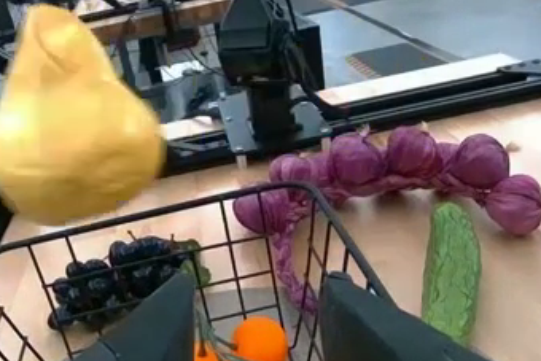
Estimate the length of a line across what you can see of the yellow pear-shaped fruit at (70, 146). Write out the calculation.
True size ≈ 6.5 cm
Endpoints: (10, 68), (117, 206)
Apparent size = sqrt((117 - 10)^2 + (206 - 68)^2) = 175 px
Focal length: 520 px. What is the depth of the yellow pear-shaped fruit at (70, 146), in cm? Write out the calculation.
Distance = focal length * true size / apparent size = 520 * 6.5 / 175 = 19.3 cm
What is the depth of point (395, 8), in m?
4.423
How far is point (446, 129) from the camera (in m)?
0.629
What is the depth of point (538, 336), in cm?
34.1
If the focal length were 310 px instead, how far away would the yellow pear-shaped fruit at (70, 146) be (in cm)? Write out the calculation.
Distance = focal length * true size / apparent size = 310 * 6.5 / 175 = 11.5 cm
